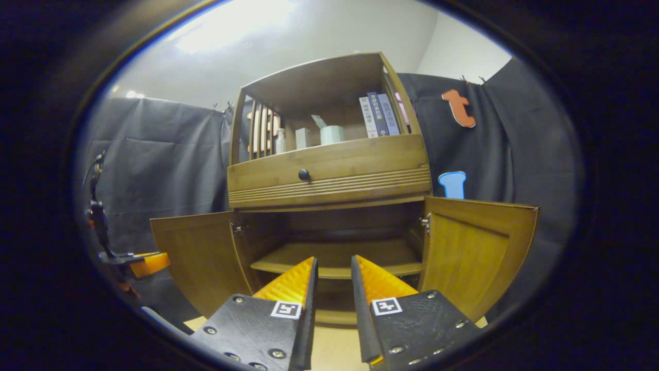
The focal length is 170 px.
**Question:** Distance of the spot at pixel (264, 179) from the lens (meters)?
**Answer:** 0.102m

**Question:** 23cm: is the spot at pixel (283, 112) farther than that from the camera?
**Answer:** no

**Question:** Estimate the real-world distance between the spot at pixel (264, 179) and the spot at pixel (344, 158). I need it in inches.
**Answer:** 2.1in

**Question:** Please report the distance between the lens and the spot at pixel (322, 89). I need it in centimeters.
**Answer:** 14.2cm

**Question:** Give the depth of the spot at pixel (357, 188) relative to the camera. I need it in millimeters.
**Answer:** 84mm

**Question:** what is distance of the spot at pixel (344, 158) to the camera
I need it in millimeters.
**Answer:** 85mm

